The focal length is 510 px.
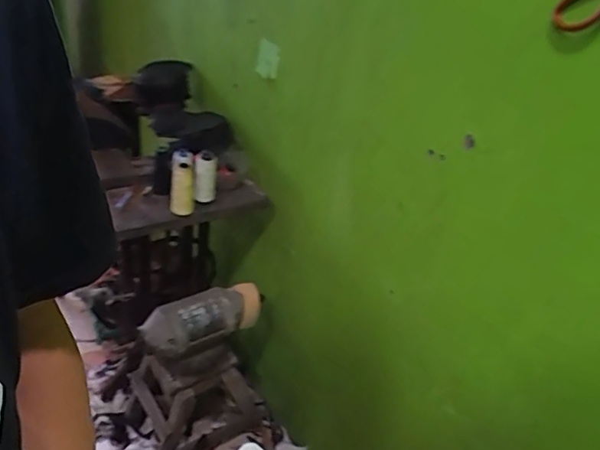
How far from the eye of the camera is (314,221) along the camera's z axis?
44.88 inches

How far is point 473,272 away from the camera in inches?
32.16

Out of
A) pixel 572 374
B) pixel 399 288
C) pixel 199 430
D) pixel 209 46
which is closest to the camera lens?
pixel 572 374

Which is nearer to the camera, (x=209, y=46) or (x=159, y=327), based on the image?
(x=159, y=327)

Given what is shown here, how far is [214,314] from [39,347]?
2.709ft

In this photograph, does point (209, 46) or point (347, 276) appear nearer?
point (347, 276)

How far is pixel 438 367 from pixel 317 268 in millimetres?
363

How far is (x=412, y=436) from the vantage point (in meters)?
1.023

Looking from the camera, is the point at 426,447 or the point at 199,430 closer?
the point at 426,447

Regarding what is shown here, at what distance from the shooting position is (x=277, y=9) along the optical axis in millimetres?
1060

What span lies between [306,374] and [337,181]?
1.863ft

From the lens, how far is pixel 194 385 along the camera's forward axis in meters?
1.262

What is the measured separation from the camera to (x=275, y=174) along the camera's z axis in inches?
48.53

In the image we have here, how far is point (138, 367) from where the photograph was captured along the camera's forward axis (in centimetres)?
136.8

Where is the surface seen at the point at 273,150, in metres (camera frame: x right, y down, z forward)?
(-0.063, -0.179, 1.221)

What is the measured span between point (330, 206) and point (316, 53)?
12.19 inches

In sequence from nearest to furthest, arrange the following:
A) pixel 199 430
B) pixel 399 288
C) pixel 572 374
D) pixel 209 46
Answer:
pixel 572 374 → pixel 399 288 → pixel 209 46 → pixel 199 430

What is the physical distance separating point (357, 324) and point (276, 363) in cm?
46.2

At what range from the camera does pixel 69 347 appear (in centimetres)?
39.3

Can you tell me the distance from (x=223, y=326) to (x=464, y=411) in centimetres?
56.2

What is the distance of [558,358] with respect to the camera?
74.6 centimetres

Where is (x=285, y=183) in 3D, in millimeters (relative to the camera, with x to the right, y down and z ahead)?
(-35, -98, 1202)

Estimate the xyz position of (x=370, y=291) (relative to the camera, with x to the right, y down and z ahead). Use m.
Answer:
(0.143, 0.136, 1.039)
